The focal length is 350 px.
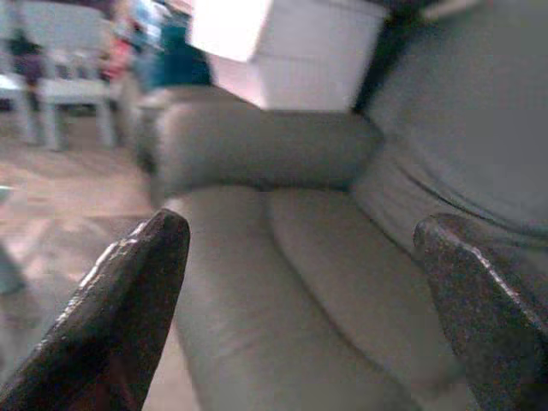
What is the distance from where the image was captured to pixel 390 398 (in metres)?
0.448

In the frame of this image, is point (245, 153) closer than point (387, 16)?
Yes

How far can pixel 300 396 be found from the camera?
41.6 centimetres

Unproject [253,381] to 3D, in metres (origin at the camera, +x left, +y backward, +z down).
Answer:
(0.026, -0.429, 0.223)

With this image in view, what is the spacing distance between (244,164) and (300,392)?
54.7 centimetres

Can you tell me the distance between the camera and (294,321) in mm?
525

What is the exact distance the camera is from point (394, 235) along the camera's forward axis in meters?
0.777

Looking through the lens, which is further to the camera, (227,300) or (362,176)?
(362,176)

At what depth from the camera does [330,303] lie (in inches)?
22.95

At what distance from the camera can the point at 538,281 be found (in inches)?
2.55

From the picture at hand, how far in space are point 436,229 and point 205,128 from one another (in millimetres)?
793

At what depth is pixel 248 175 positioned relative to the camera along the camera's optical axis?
859 mm

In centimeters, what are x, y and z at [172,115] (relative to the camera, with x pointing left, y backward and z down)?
(25.0, -85.2, -21.3)

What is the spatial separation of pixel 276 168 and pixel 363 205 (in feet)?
0.779

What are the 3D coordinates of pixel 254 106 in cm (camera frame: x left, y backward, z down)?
(5.0, -90.9, -24.9)

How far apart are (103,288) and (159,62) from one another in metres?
1.196

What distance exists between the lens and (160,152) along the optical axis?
868 millimetres

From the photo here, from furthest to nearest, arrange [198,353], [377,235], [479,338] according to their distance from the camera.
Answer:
[377,235]
[198,353]
[479,338]

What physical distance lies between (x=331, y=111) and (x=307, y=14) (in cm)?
27.2

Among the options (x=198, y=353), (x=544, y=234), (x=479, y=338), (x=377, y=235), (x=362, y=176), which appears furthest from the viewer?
(x=362, y=176)

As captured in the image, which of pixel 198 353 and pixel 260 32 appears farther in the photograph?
pixel 260 32

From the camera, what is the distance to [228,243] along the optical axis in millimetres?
665

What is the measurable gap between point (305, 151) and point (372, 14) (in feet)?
1.379
